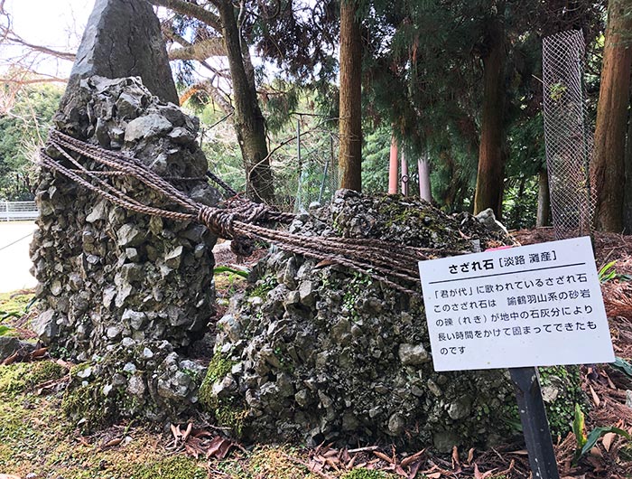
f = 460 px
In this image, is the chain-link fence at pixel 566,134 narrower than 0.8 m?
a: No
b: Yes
b: Yes
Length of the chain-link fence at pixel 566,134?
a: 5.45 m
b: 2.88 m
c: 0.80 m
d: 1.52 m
d: 1.52 m
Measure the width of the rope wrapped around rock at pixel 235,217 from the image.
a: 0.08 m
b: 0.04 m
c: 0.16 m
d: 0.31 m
c: 0.16 m
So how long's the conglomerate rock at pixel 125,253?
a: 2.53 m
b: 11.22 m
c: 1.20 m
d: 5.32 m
c: 1.20 m
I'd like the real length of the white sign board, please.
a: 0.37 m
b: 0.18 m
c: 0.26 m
a: 0.37 m
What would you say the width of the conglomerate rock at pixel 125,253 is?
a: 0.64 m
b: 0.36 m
a: 0.64 m
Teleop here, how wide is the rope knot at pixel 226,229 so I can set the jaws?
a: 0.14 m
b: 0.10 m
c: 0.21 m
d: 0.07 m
b: 0.10 m
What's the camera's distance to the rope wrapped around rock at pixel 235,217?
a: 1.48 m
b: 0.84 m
a: 1.48 m
